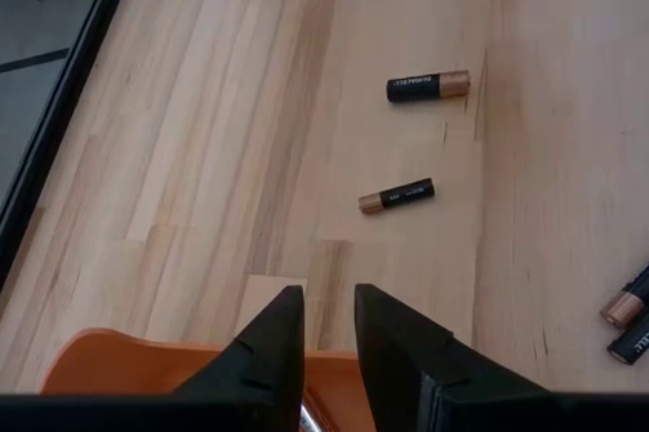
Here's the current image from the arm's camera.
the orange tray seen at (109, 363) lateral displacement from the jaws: left 10 cm
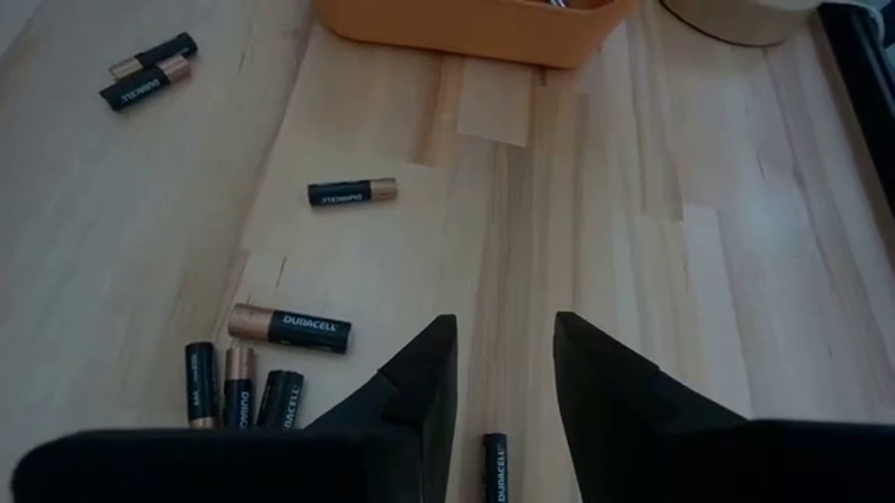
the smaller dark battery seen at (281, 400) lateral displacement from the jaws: left 8 cm
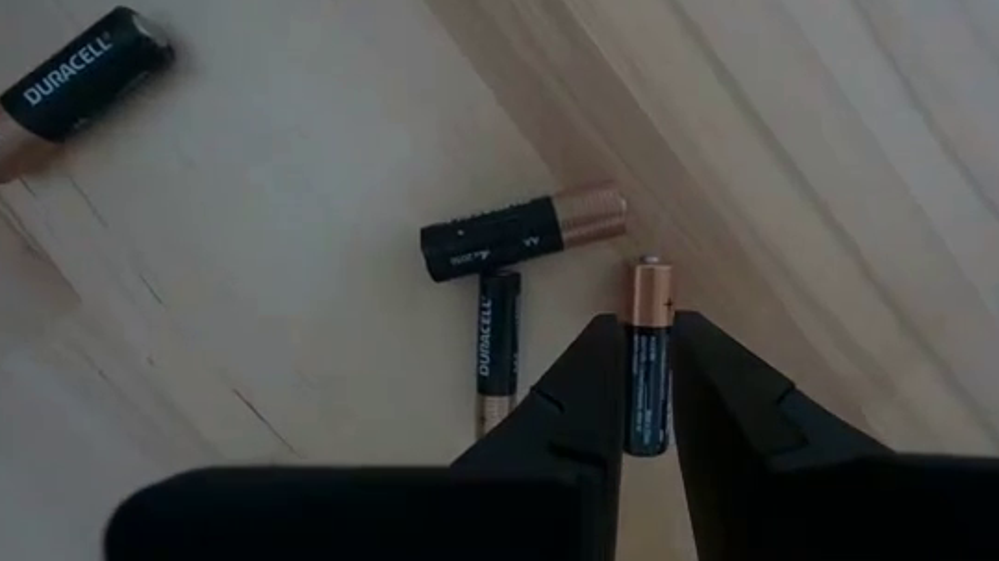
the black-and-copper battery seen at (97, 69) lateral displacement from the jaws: left 11 cm
